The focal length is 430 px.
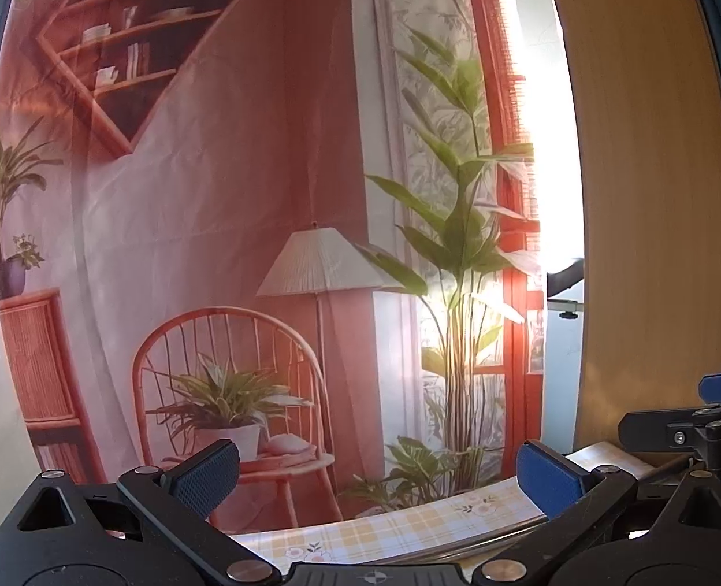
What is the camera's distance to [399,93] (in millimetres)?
806

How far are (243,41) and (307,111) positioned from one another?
0.691 ft

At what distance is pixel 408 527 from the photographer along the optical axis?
1.878ft

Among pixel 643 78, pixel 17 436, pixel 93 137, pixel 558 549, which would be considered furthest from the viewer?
pixel 17 436

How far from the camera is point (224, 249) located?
794mm

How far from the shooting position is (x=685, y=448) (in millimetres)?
127

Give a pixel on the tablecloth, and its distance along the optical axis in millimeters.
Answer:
(412, 528), 567 millimeters

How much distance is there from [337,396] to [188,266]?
0.40 m

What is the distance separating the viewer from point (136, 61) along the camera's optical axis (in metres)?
0.71

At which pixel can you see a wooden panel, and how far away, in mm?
(650,210), 649 mm

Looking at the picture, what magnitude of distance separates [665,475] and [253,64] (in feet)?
3.48

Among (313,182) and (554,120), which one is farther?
(554,120)

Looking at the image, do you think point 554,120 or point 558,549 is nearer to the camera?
point 558,549

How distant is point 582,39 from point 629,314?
553 mm

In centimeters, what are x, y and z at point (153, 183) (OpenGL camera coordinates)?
(-40.2, 22.1, -75.7)

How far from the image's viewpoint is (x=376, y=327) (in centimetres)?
85.9

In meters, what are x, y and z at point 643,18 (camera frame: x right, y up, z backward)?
(0.531, 0.555, -0.576)

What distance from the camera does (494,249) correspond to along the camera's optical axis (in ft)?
2.86

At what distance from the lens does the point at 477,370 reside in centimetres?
89.7
